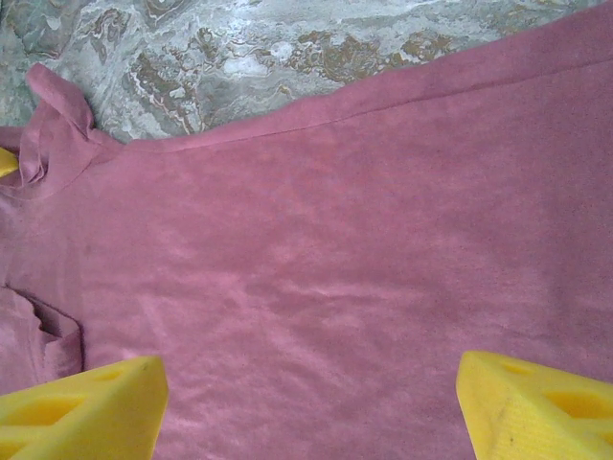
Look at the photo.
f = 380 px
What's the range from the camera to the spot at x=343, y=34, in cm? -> 22.0 cm.
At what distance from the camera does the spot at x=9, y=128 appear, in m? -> 0.376 m.
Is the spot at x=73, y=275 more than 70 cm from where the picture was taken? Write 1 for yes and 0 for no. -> 0
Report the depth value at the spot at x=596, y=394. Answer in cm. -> 6.9 cm.
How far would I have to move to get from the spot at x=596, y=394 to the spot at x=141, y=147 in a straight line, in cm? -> 30.9 cm.
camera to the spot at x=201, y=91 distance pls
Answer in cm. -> 27.1 cm.
